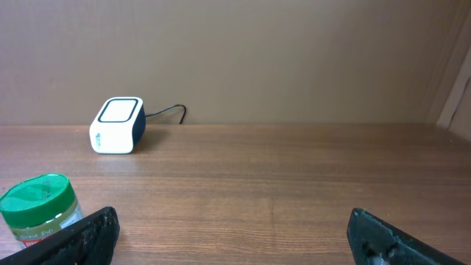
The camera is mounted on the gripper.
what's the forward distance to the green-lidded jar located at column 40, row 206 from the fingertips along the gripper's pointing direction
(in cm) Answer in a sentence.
The along-axis distance from the fingertips to the green-lidded jar located at column 40, row 206 works out to 12.1 centimetres.
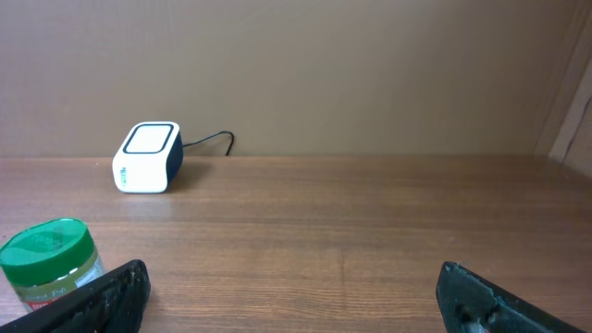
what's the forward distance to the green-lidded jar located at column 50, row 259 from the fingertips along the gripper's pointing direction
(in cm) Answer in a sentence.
The along-axis distance from the fingertips to the green-lidded jar located at column 50, row 259 works out to 12.1 centimetres.
